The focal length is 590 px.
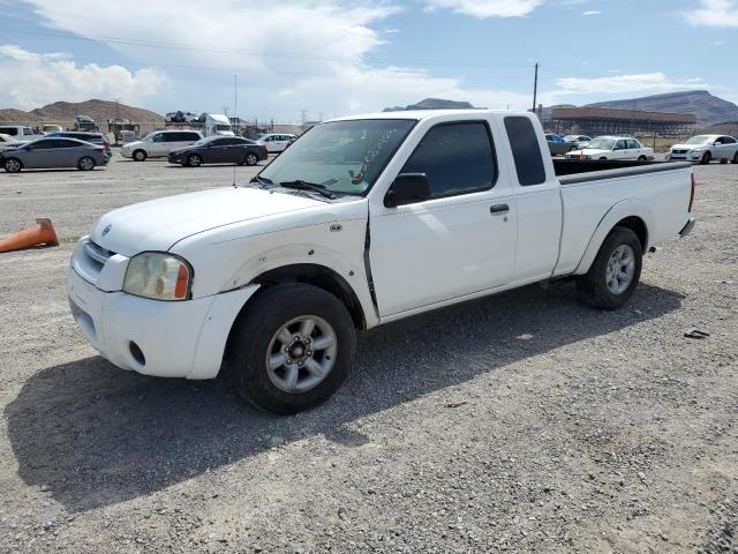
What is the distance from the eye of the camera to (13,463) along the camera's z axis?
3207mm

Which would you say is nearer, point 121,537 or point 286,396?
point 121,537

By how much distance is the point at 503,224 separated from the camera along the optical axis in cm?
460

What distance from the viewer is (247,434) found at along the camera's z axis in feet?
11.6

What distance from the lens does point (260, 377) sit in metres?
3.50

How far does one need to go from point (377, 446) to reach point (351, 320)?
2.76ft

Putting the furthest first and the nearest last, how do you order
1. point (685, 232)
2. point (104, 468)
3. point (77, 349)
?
point (685, 232) > point (77, 349) > point (104, 468)

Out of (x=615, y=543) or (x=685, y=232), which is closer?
(x=615, y=543)

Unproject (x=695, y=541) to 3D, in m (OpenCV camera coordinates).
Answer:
(1.45, 1.18, 2.64)

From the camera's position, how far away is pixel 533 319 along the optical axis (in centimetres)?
559

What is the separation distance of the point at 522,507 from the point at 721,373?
7.98 ft

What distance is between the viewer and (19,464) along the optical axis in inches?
126

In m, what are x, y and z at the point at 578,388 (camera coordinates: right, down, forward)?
(1.46, 0.77, 4.13)

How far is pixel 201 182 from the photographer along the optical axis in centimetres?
1923

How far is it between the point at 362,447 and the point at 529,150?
9.58 feet

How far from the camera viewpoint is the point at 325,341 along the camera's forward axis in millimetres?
3775

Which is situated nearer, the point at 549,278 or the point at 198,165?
the point at 549,278

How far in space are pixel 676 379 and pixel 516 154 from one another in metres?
2.09

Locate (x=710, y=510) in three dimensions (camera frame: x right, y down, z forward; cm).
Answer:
(164, 112, 284)

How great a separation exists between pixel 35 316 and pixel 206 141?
82.8 feet

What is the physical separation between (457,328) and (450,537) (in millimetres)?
2744

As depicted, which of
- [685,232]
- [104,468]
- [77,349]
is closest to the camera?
[104,468]

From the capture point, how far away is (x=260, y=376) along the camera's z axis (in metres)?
3.50
